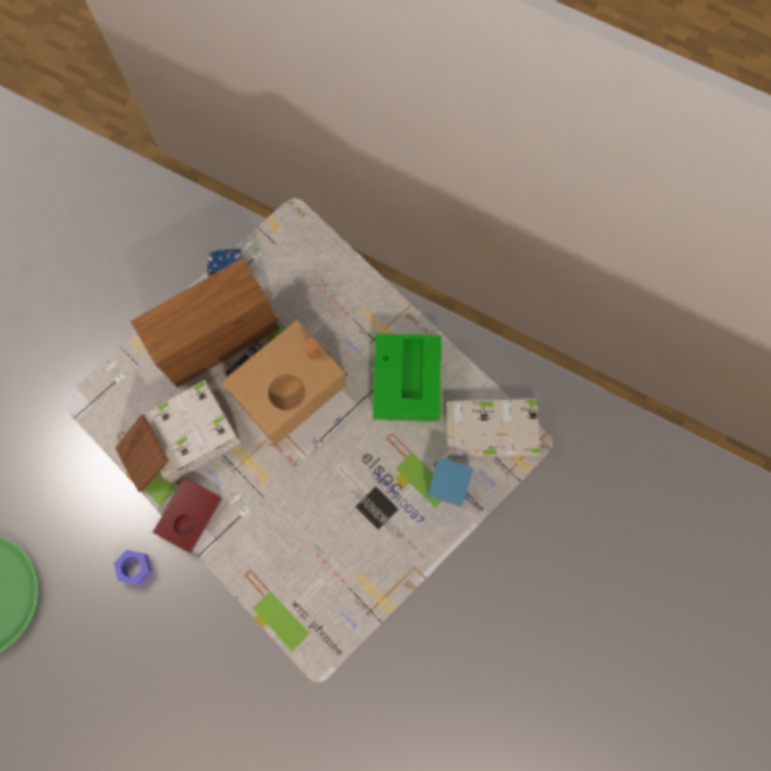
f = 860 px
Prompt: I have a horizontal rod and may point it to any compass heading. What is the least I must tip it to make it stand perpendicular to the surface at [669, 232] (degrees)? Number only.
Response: 0

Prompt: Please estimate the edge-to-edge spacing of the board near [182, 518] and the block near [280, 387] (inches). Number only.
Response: 3.6

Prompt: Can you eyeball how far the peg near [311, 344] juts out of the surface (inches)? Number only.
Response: 1.5

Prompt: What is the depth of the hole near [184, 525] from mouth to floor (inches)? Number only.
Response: 0.3

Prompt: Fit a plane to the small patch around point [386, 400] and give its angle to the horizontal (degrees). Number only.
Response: 0

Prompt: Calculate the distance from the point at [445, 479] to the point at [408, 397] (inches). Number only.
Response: 4.7

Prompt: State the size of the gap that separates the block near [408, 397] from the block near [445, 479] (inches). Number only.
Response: 2.1

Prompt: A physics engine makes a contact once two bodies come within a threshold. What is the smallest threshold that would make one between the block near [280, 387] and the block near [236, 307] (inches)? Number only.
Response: 1.0

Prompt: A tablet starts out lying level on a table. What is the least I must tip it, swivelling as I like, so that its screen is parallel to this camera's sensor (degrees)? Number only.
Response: 15

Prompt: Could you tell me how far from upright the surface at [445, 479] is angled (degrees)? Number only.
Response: 90

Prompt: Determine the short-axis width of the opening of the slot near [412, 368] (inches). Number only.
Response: 1.0

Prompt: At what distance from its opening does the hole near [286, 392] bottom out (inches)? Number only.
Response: 0.8

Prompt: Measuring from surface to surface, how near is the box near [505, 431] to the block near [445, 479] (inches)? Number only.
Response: 0.4

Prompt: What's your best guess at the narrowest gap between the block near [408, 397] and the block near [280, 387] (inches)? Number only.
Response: 1.4

